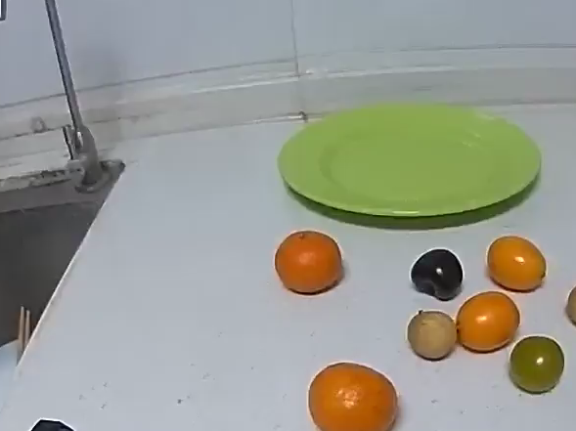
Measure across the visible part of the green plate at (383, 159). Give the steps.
True size ≈ 21.6 cm
Edges: (279, 160), (540, 160)
Size in pixels = 540 - 279 = 261 px
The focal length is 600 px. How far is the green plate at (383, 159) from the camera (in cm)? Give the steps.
Distance from the camera = focal length × true size / size in pixels = 600 × 21.6 / 261 = 49.7 cm
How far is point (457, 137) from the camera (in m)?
0.538
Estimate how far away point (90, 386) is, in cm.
31.4
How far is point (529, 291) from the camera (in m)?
0.356
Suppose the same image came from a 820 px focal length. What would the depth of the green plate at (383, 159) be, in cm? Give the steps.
Distance from the camera = focal length × true size / size in pixels = 820 × 21.6 / 261 = 67.9 cm
